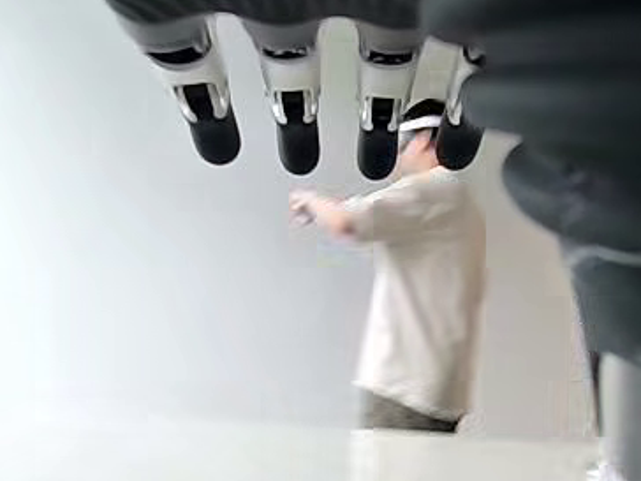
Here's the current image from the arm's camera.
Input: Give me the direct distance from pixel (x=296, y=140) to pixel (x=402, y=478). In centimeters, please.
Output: 76.5 centimeters
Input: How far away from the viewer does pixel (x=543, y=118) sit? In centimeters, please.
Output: 5.9 centimeters
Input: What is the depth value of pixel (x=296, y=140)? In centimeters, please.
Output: 17.7 centimeters
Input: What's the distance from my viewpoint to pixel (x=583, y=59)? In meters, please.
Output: 0.053 meters
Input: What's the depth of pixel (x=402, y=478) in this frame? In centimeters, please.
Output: 81.6 centimeters
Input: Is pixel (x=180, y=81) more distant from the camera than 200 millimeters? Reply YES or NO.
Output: NO
